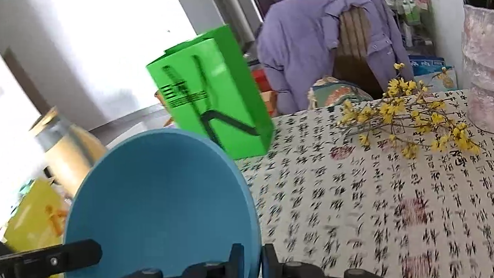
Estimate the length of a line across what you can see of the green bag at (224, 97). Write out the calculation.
True span: about 18.9 cm
Edge pixels: (175, 120), (255, 83)
Apparent span = sqrt((255 - 175)^2 + (120 - 83)^2) = 88 px
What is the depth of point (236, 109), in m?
0.553
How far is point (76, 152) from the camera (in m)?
0.536
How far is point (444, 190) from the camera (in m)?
0.380
